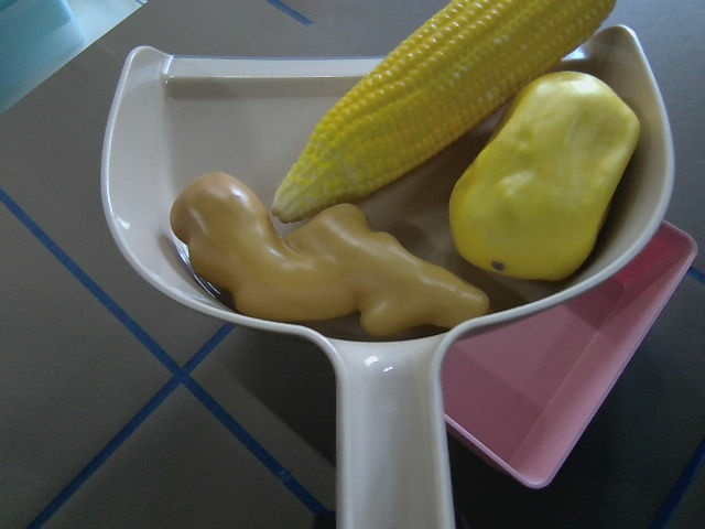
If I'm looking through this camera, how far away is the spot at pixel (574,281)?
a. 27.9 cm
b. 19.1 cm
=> b. 19.1 cm
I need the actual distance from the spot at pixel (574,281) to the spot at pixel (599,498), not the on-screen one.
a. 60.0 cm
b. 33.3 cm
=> b. 33.3 cm
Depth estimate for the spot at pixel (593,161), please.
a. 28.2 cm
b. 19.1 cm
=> b. 19.1 cm
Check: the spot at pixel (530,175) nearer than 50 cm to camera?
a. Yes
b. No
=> a. Yes
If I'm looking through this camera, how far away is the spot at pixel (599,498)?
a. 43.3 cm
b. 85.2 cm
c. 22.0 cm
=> a. 43.3 cm
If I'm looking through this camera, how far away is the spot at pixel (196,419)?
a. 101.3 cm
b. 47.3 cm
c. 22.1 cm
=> b. 47.3 cm
